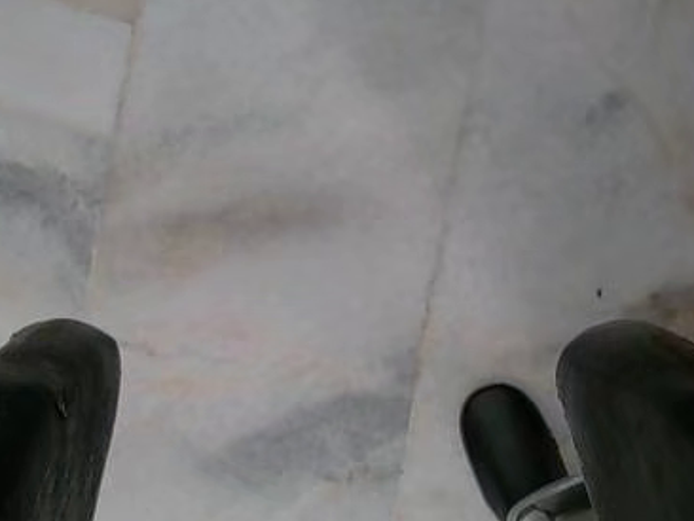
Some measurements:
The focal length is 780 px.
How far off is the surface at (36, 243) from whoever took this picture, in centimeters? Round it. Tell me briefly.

The surface at (36, 243) sits 73 centimeters from the camera.

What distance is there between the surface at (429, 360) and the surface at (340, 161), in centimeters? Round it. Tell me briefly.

distance from the surface at (429, 360) to the surface at (340, 161) is roughly 19 centimeters

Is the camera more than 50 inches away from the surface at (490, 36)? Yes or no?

no

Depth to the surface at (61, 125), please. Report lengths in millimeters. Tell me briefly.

From the lens, the surface at (61, 125) is about 740 millimeters away.

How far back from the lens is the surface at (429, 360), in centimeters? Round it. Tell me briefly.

Along the camera's viewing axis, the surface at (429, 360) is 67 centimeters out.

